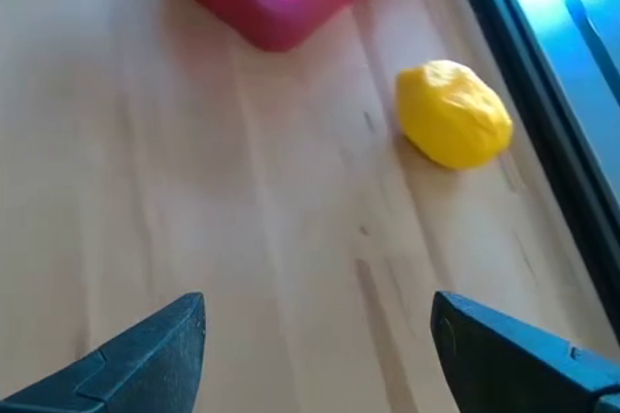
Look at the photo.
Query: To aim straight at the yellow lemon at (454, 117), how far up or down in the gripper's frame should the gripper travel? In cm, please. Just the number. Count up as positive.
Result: 3.2
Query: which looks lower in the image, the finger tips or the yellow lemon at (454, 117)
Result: the finger tips
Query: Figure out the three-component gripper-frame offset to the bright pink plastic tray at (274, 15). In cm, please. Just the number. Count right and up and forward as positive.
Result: (-1.7, 8.4, 17.7)
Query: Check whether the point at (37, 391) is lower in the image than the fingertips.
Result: yes
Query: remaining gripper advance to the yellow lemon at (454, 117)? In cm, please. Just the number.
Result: 14.3
